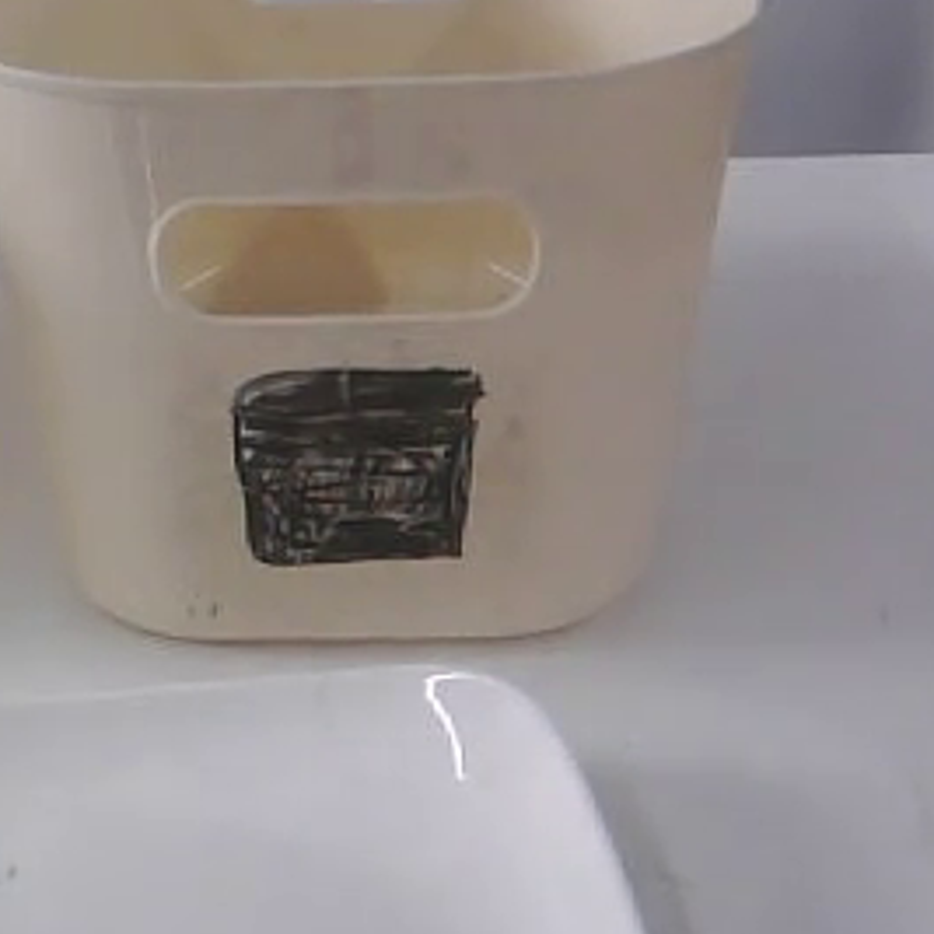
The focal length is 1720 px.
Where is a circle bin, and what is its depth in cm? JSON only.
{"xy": [355, 187], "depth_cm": 33.8}
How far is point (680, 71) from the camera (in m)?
0.327
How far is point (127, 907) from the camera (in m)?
0.371
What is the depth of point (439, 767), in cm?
39.8
